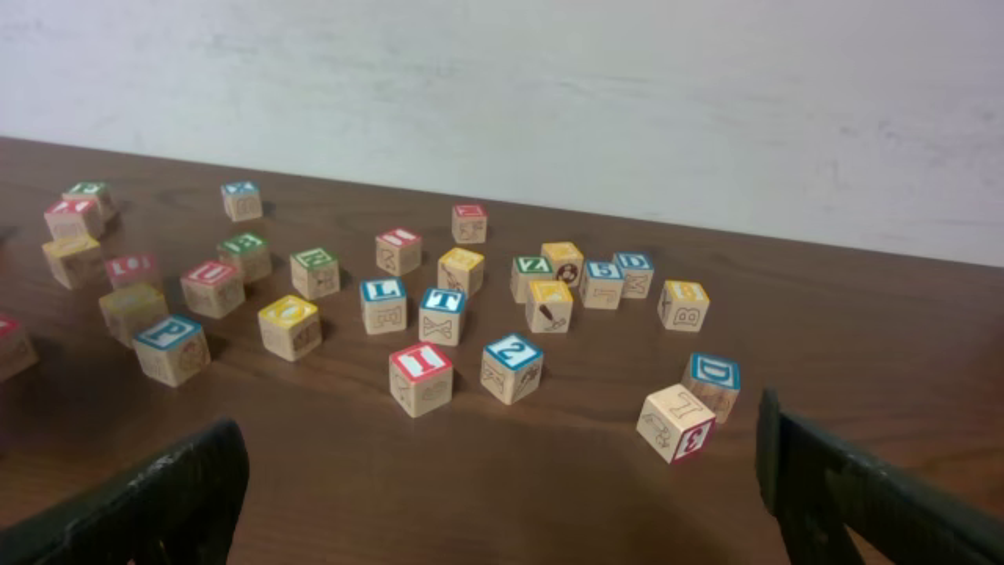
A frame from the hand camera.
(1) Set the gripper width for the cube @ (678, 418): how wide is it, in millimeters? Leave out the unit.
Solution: 45
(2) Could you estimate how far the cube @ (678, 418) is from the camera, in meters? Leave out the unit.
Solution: 0.297
